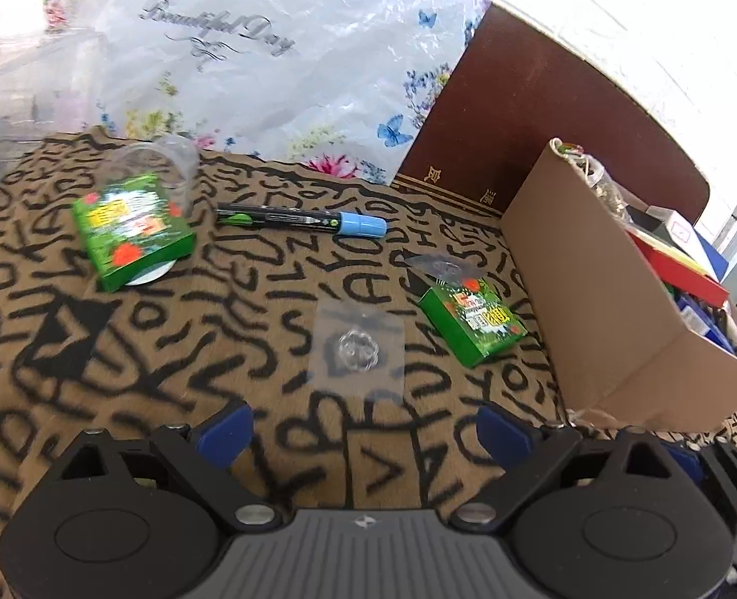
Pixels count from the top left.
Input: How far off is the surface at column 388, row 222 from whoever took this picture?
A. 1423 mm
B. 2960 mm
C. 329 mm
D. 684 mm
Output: C. 329 mm
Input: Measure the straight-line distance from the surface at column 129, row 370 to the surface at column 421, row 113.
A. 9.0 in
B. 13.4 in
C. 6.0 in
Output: B. 13.4 in
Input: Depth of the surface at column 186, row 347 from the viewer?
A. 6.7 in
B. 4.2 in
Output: A. 6.7 in
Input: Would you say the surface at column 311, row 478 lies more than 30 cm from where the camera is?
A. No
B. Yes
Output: A. No
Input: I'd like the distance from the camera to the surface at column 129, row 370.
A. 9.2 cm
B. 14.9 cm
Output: B. 14.9 cm
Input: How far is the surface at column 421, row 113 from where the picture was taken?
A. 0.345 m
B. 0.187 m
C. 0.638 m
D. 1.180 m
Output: A. 0.345 m
